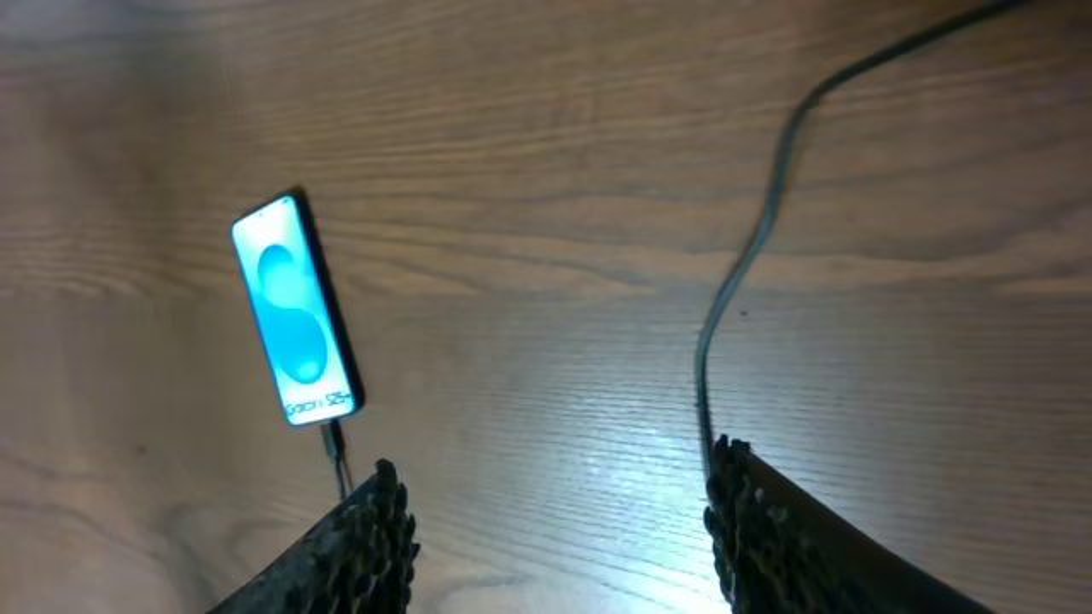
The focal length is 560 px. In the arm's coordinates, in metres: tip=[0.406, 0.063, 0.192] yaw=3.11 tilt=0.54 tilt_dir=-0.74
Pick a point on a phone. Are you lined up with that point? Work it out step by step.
Phone: at (275, 237)
Where the gripper would land: (710, 345)
Offset right in the picture ≈ -0.291 m
Offset up in the picture ≈ 0.056 m
Picture right, in the arm's axes = (cos(yaw), sin(yaw)) = (cos(3.11), sin(3.11)) = (-1.000, 0.032)
Picture up, in the arm's axes = (-sin(yaw), cos(yaw)) = (-0.032, -1.000)
Move = offset right × picture right + offset up × picture up = -0.291 × (-1.000, 0.032) + 0.056 × (-0.032, -1.000) = (0.289, -0.065) m
Goal = tip + move = (0.406, 0.063) + (0.289, -0.065) = (0.695, -0.002) m
Length of the move = √(0.289² + (-0.065)²) = 0.296 m
Lined up (within 0.02 m)? 0.296 ≥ 0.02, so no
